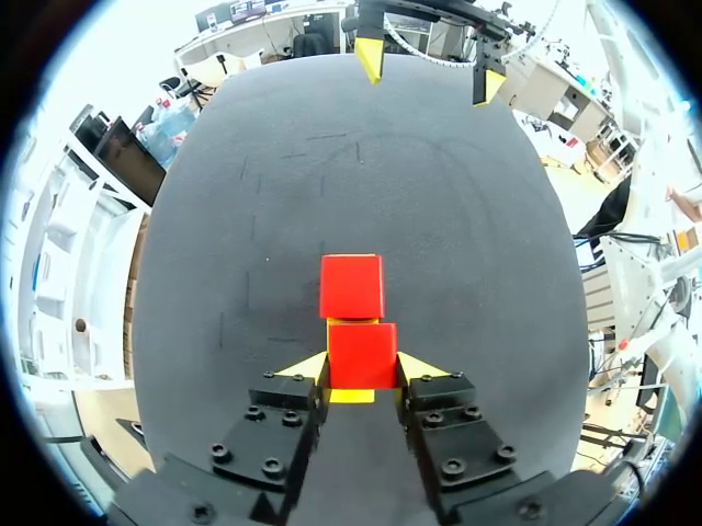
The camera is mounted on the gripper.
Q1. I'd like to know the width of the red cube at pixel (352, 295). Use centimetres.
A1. 2.9

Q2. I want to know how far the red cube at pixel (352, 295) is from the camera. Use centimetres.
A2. 10.6

